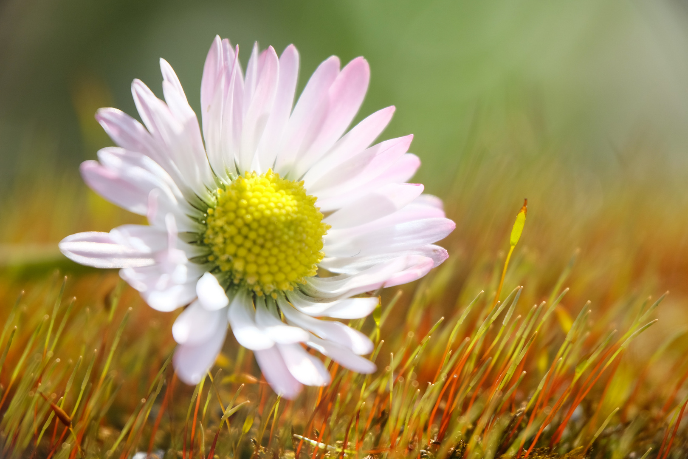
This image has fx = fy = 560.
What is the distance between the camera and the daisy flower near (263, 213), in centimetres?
3.2

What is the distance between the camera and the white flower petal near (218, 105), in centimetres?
3.0

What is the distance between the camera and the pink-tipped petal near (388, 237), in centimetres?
3.3

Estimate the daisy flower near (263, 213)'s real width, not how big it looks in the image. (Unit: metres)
0.020

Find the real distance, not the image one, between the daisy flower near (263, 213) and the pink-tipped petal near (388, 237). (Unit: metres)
0.008

